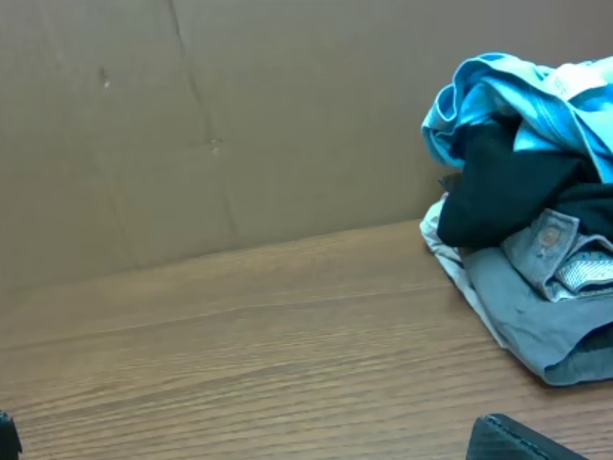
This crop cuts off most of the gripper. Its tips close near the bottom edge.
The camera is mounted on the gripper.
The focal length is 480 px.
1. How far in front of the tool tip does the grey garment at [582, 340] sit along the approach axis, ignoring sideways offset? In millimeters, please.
190 mm in the pointing direction.
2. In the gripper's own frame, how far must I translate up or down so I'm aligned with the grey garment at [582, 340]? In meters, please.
Move 0.103 m down.
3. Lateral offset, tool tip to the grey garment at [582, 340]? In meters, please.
Just about 0.218 m right.
